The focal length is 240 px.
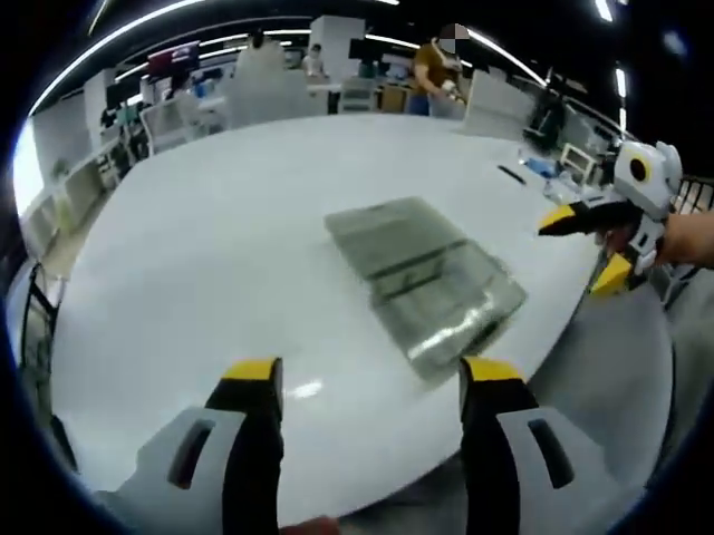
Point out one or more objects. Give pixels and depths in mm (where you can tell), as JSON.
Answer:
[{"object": "clear plastic case", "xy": [426, 281]}, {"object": "white table", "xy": [223, 245], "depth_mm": 317}]

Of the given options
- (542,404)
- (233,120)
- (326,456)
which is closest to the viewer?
(326,456)

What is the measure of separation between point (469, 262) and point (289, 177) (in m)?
0.398

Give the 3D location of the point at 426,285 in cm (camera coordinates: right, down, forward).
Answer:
(7.7, 3.5, 30.0)

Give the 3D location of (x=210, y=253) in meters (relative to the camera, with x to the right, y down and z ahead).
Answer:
(-0.237, -0.008, 0.303)

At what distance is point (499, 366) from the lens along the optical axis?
0.084m

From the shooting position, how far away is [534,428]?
0.142ft

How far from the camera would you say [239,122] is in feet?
2.882

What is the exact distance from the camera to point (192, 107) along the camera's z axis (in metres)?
1.252

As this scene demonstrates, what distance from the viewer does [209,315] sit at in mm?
233

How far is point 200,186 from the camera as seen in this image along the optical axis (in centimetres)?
44.4

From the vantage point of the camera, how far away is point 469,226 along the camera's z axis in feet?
1.346

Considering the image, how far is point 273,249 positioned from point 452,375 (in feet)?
0.926

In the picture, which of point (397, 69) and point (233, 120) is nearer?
point (233, 120)

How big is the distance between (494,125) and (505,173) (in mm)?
686

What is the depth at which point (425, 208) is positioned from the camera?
36.8 centimetres

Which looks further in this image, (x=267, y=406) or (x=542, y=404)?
(x=542, y=404)

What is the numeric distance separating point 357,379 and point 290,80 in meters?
1.322
